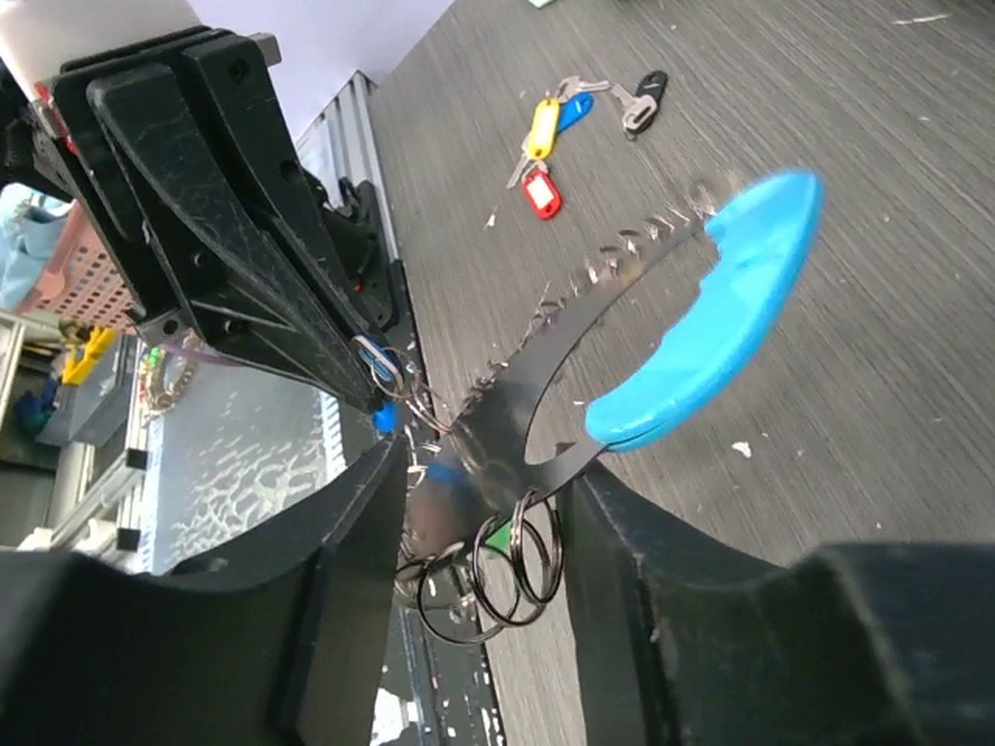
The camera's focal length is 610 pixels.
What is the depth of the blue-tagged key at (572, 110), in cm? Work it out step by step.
Physical span ≈ 3.0 cm
Opposite edges: (558, 121), (592, 96)
Span in pixels = √((592 − 558)² + (121 − 96)²) = 42 px
Depth = focal length × physical span ÷ span in pixels = 610 × 3.0 ÷ 42 = 43.6 cm
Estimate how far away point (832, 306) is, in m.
0.30
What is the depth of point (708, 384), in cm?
11.7
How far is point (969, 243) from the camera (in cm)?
26.8
